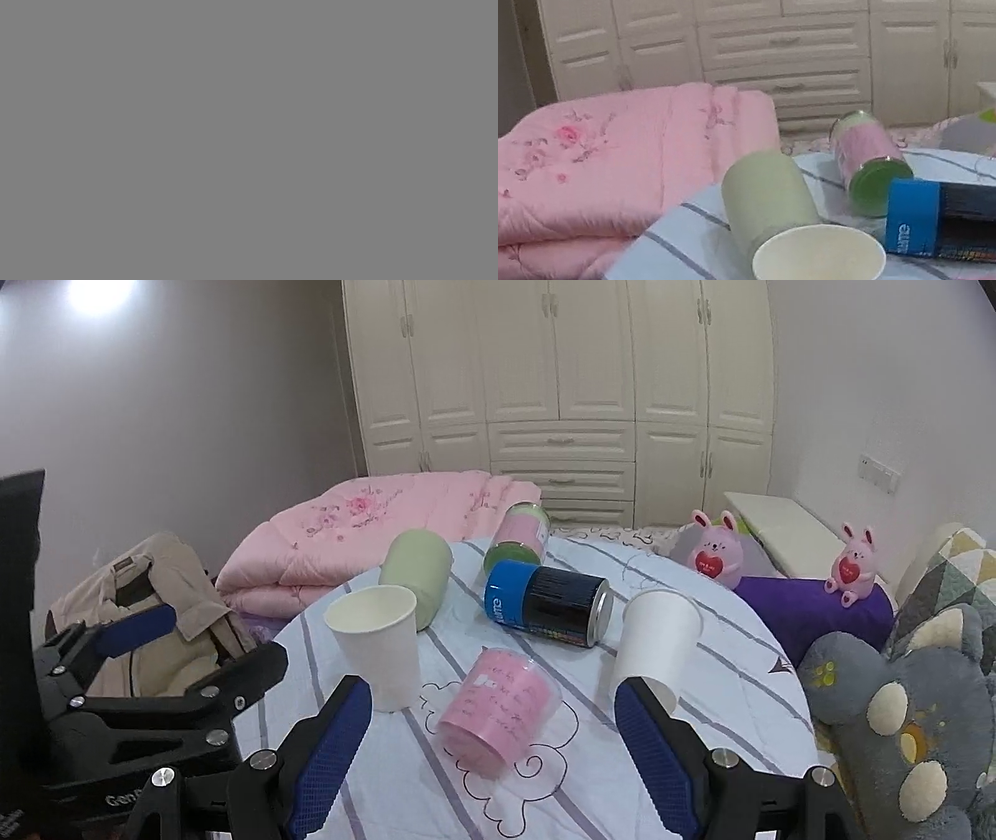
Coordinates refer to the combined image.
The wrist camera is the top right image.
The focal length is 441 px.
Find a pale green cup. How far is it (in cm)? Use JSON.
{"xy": [768, 207], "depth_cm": 34.3}
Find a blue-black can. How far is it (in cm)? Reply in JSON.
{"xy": [950, 221], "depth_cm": 33.1}
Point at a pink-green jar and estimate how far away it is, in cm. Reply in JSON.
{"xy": [868, 157], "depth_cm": 40.4}
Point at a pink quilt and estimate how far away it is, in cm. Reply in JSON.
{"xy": [597, 182], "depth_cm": 89.6}
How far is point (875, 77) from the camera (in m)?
2.00
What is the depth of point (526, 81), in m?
3.09
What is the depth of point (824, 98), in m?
2.05
